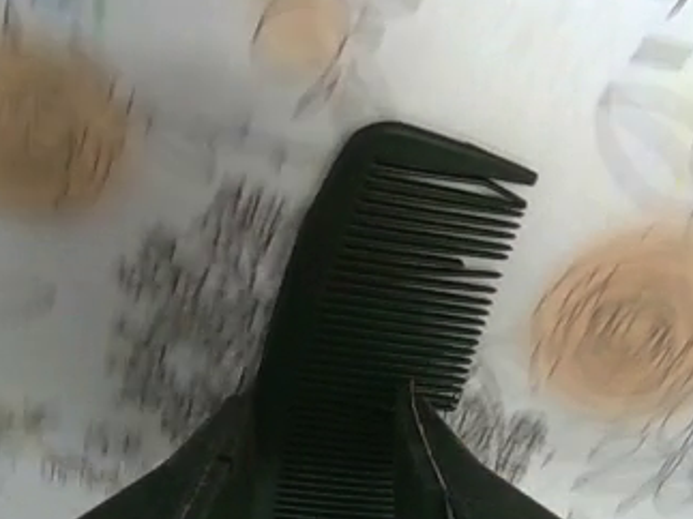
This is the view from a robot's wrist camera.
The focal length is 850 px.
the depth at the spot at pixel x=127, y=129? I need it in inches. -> 4.9 in.
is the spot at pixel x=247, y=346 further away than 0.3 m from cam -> No.
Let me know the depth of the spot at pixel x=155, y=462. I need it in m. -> 0.155 m.
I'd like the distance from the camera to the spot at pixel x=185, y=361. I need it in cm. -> 14.4 cm.
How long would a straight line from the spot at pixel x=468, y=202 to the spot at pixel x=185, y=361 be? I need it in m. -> 0.055 m.
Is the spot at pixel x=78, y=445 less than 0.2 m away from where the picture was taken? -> Yes.
